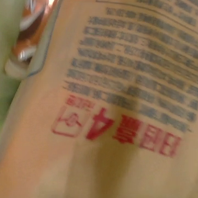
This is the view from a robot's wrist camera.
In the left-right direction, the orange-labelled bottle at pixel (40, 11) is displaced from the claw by 4.2 cm left.
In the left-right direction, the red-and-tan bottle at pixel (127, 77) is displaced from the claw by 1.1 cm right.
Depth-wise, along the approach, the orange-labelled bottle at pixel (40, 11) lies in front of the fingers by 16.2 cm.
